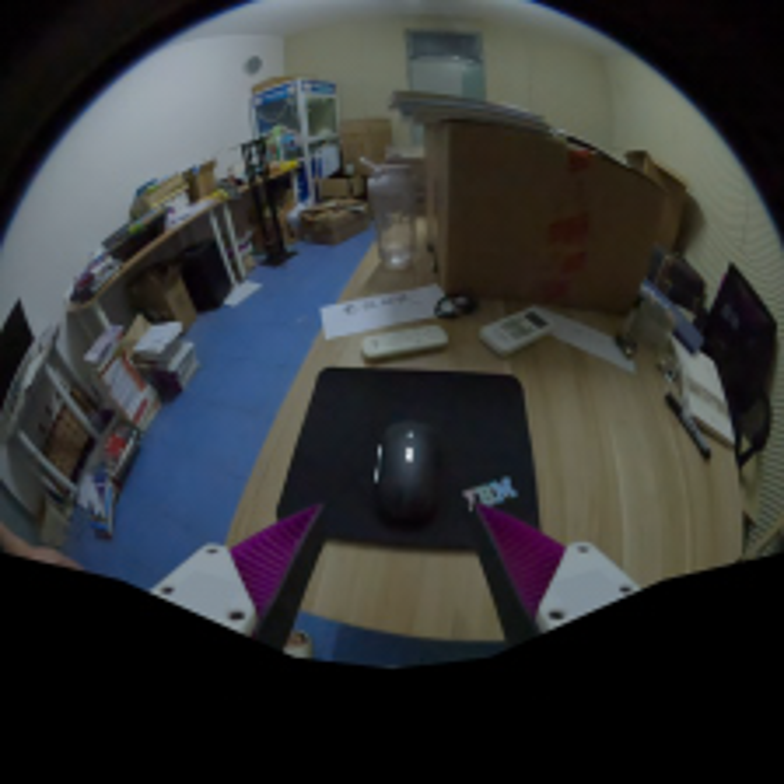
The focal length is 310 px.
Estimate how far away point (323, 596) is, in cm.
22.2
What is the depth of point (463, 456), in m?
0.309
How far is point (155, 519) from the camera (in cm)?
89.0
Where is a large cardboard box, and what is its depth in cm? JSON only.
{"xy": [512, 215], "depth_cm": 37.3}
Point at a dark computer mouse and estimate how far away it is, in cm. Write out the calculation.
Location: (411, 456)
Edge pixels: (376, 472), (435, 472)
Size in the image = 435 - 376 = 59 px
Real size ≈ 5.4 cm
Distance = focal length * real size / size in the image = 310 * 5.4 / 59 = 28.4 cm
